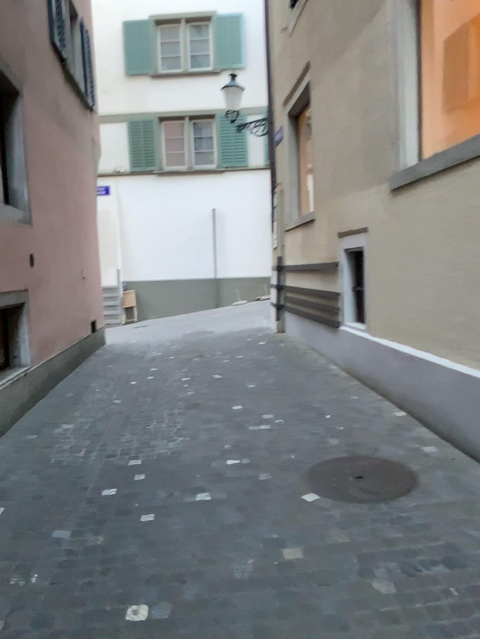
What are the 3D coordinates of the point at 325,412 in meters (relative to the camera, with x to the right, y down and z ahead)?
(0.77, 0.89, 4.78)

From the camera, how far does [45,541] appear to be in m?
2.80

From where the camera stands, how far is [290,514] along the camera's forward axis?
295 cm

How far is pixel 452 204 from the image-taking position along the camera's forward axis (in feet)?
12.5

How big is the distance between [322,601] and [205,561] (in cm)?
61

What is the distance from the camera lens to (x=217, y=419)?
477 centimetres

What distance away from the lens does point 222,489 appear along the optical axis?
10.9 ft

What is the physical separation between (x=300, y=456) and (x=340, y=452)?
11.6 inches

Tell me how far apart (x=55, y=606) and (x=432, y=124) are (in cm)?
429

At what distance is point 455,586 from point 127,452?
8.29ft

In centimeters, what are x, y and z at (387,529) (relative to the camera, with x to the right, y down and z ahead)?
(76, 111, 272)

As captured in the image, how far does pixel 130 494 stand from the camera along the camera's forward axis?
3.33 meters

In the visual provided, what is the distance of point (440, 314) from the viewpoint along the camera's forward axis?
13.4 feet

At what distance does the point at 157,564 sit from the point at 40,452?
6.22 feet

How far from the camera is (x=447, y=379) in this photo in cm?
391

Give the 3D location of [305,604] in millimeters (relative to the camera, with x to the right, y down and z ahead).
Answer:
(273, 1209, 2205)

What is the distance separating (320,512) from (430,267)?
220 cm

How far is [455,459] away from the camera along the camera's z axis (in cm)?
354
